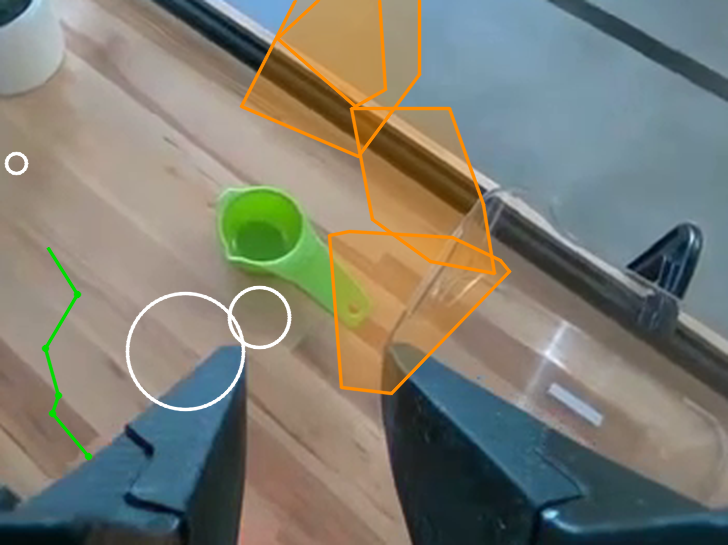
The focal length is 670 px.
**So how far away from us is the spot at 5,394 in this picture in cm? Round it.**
Looks like 45 cm.

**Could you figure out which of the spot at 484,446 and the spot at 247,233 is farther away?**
I think the spot at 247,233.

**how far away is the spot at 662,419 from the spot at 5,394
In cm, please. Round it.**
That's roughly 47 cm.

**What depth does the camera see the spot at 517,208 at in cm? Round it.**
Approximately 56 cm.

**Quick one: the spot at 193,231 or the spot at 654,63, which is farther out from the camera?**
It would be the spot at 654,63.

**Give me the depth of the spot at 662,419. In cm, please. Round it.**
The spot at 662,419 sits about 53 cm away.

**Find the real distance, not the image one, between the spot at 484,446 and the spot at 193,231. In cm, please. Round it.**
It's about 48 cm.

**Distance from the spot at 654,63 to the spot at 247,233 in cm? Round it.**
That's roughly 165 cm.

